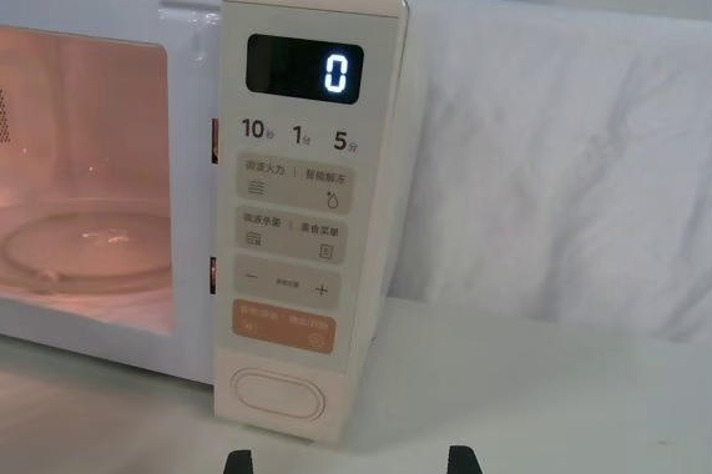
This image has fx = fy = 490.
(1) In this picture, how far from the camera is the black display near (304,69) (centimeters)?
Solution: 21.7 centimeters
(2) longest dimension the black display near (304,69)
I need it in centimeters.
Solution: 5.2 centimeters
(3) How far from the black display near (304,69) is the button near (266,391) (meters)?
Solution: 0.175 meters
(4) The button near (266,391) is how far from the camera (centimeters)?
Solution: 29.3 centimeters
